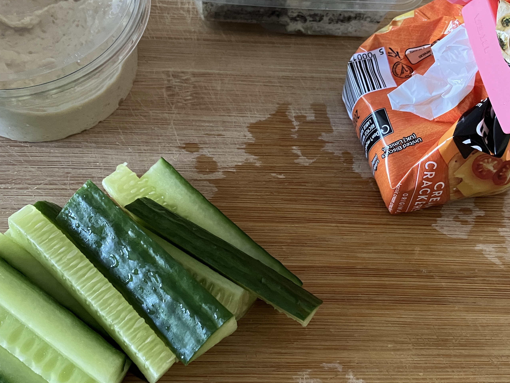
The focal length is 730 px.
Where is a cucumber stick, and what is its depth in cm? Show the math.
Position in the image: (227, 260)
Endpoints: (129, 203), (314, 313)
Size in pixels = √((314 − 129)² + (313 − 203)²) = 215 px
Physical size ≈ 8.5 cm
Distance = focal length × physical size ÷ size in pixels = 730 × 8.5 ÷ 215 = 28.9 cm
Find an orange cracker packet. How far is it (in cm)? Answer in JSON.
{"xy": [468, 124], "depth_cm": 29.5}
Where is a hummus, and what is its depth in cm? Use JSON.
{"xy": [23, 32], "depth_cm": 31.1}
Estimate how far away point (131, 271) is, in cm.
28.5
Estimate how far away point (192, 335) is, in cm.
27.3
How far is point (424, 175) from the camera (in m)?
0.310
